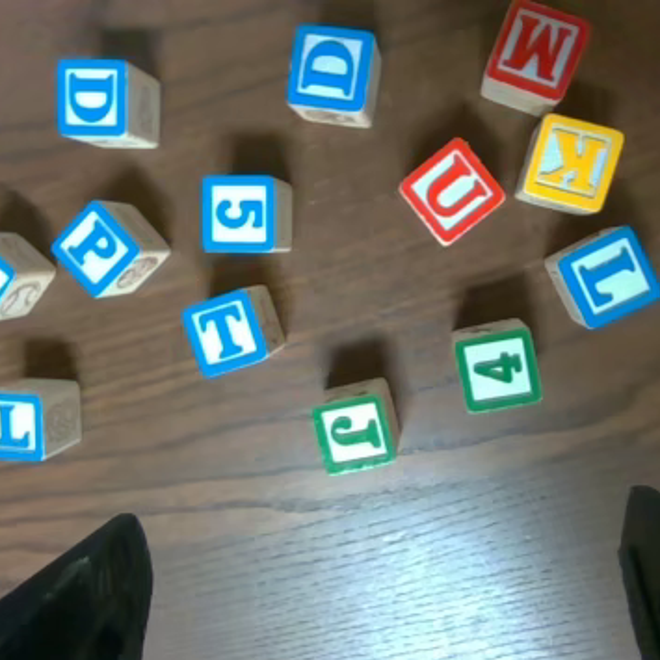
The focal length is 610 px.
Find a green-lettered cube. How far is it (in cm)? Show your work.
Position in the image: (495, 344)
Endpoints: (489, 324), (504, 407)
Size in pixels = sqrt((504 - 489)**2 + (407 - 324)**2) = 84 px
Real size ~ 3.3 cm
Distance = focal length * real size / size in pixels = 610 * 3.3 / 84 = 24.0 cm
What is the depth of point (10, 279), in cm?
25.6
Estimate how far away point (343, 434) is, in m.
0.247
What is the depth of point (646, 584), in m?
0.087
